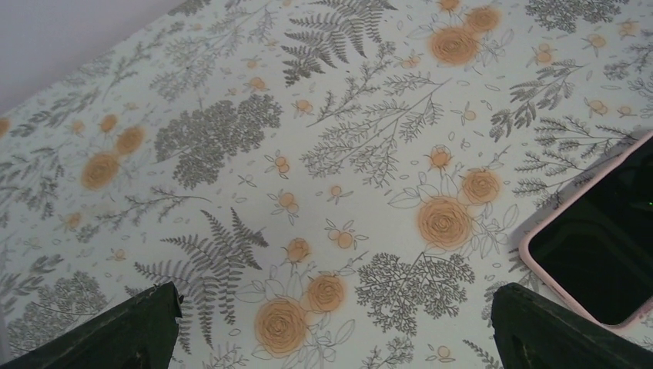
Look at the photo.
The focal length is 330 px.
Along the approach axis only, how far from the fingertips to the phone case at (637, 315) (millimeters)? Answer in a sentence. Only counting the approach direction, the phone case at (637, 315) is forward of the fingertip plane by 83 millimeters.
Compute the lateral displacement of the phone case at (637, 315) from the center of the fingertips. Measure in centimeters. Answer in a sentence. The left-right offset of the phone case at (637, 315) with respect to the end effector is 19.0 centimeters to the right.
